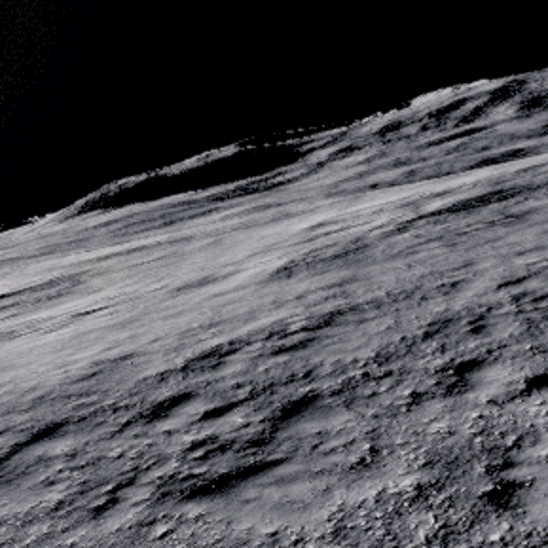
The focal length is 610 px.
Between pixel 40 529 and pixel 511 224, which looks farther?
pixel 511 224

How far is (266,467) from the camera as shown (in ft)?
21.4

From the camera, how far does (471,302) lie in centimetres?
1046

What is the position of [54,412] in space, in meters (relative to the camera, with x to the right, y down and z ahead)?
(-3.77, 2.38, 9.84)

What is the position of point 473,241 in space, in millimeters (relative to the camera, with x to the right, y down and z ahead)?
(4684, -620, 15357)

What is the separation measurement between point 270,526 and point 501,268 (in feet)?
27.4

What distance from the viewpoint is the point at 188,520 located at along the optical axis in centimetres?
579

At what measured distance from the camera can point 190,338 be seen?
1247 centimetres

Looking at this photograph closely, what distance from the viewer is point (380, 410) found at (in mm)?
7286

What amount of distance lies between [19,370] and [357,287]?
7.79m

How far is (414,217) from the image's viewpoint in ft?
73.4

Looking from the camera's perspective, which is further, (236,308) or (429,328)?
(236,308)

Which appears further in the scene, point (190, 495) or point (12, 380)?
point (12, 380)

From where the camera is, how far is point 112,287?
2332 centimetres

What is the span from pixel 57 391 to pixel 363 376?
5927 mm

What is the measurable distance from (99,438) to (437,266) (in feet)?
27.3

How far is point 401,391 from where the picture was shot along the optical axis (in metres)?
7.67

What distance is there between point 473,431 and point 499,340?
8.21 feet

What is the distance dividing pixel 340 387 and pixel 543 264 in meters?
5.58

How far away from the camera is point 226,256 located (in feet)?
78.9

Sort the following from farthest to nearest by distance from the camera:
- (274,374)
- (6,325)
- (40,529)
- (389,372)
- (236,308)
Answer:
(6,325)
(236,308)
(274,374)
(389,372)
(40,529)

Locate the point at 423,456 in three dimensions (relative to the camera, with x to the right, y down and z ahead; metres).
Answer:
(1.51, 1.88, 6.10)

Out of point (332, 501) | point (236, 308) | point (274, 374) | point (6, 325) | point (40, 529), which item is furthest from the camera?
point (6, 325)
